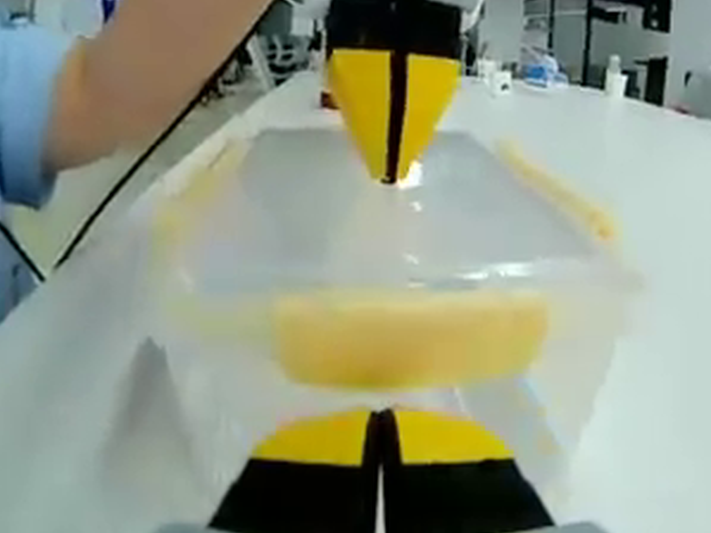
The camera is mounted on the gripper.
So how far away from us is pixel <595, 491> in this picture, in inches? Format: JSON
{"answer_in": 5.7}
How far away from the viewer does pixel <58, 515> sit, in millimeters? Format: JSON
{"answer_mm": 127}
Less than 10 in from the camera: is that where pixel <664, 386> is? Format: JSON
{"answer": true}
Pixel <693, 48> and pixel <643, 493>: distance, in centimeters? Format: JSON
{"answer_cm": 362.8}
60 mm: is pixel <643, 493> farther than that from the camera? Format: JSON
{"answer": true}
